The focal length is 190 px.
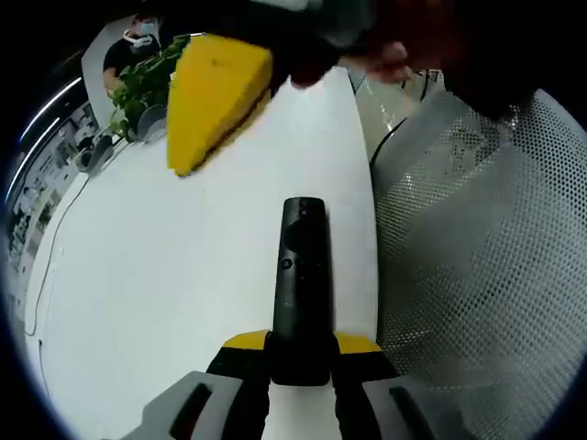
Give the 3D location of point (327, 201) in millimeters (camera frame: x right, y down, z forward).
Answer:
(24, -33, 187)

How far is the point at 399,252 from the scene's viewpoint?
0.142m

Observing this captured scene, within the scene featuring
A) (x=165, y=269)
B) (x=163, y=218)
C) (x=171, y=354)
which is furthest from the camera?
(x=163, y=218)

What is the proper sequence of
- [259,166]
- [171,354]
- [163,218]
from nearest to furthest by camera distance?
[171,354] → [163,218] → [259,166]

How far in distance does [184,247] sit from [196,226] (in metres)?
0.024

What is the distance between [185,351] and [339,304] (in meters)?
0.125

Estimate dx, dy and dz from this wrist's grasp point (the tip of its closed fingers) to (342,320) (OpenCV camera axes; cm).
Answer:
(3.0, 1.0, 0.1)

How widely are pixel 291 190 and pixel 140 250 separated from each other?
18.3 cm

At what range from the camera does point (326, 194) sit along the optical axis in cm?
19.2

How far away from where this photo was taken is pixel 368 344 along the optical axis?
3.35 inches

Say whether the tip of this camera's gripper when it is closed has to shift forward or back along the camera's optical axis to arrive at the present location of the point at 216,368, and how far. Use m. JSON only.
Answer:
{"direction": "back", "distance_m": 0.065}

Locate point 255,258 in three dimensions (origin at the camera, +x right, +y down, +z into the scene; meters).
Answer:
(-0.039, 0.019, 0.154)

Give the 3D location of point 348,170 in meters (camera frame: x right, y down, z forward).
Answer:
(0.054, -0.075, 0.215)

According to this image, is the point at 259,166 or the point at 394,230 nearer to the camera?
the point at 394,230

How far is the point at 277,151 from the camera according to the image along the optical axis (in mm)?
239

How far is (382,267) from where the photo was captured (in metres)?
0.151

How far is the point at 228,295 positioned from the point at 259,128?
0.888ft

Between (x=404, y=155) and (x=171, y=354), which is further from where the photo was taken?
(x=404, y=155)

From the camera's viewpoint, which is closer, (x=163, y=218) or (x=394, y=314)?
(x=394, y=314)

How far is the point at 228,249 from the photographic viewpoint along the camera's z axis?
0.158m

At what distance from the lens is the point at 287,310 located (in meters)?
0.111

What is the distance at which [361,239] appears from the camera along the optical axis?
162 mm

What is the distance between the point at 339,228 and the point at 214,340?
13.8 cm

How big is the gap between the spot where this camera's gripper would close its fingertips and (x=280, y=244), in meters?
0.047

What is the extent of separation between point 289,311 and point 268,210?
10.3 cm

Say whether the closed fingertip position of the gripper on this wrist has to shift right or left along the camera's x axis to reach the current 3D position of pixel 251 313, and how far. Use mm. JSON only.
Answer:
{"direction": "left", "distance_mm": 35}

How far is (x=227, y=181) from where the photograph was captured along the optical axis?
0.209 meters
